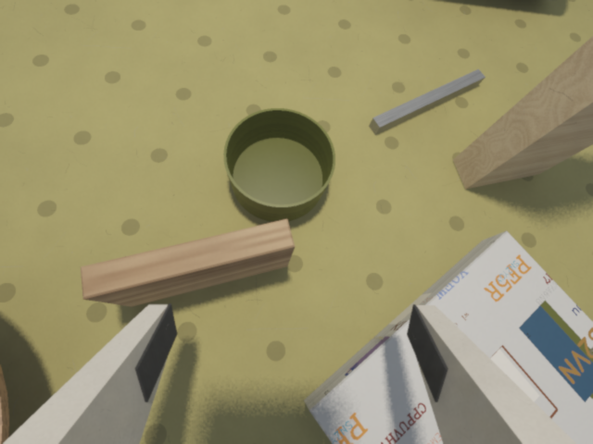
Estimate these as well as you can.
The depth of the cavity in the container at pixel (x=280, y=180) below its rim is 2.7 cm.
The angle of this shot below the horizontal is 71 degrees.
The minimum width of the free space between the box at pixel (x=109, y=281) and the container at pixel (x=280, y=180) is 1.3 cm.
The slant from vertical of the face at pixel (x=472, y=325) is 90 degrees.
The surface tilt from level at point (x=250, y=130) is 87 degrees.
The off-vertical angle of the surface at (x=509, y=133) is 0 degrees.
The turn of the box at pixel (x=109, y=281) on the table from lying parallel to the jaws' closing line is 16 degrees.
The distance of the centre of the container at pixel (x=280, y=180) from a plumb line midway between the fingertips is 8.7 cm.
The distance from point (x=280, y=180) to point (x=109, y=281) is 10.9 cm.
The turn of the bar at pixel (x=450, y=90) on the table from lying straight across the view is 30 degrees.
